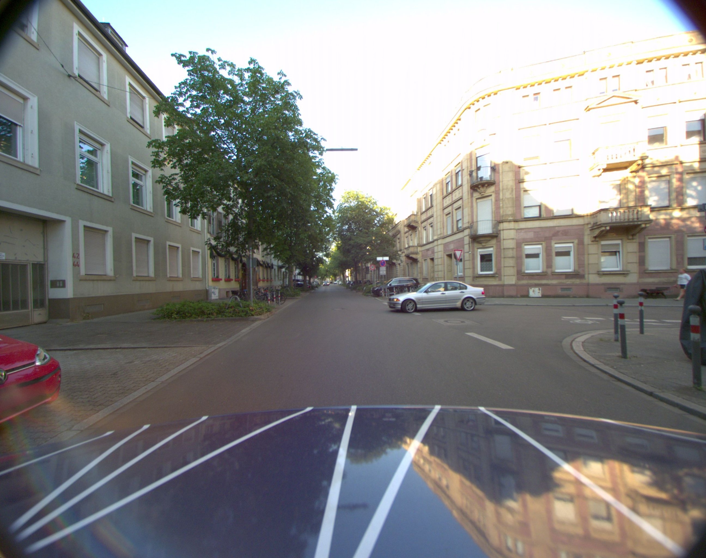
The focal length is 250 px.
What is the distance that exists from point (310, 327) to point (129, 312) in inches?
368

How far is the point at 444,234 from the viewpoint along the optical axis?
73.8ft

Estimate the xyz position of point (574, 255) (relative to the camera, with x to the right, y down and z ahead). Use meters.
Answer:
(13.83, -1.61, 15.57)

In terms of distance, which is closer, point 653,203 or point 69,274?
point 69,274

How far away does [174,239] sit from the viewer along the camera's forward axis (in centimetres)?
1520

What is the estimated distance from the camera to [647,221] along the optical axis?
13483 mm

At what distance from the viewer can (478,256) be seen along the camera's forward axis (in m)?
17.6

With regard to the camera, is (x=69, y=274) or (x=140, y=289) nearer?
(x=69, y=274)

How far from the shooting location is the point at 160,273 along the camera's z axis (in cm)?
1383

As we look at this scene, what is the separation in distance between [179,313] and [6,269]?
474cm

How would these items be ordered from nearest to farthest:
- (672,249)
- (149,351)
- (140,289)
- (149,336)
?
1. (149,351)
2. (149,336)
3. (140,289)
4. (672,249)

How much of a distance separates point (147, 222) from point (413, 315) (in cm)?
1431

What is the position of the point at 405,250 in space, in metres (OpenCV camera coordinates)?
(6.16, -3.71, 29.91)

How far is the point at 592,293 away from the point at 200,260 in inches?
1025

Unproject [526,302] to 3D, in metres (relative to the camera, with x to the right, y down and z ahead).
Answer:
(10.62, 1.25, 15.27)

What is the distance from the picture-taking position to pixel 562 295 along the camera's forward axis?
1556 centimetres

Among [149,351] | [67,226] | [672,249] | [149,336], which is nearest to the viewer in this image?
[149,351]

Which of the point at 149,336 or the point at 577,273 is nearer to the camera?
the point at 149,336

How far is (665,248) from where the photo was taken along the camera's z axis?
14.3 meters

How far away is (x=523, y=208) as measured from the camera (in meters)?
16.2

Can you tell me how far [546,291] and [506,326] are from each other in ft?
34.5

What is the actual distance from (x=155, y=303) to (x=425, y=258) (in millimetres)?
23111

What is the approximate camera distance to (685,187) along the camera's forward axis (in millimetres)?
13966
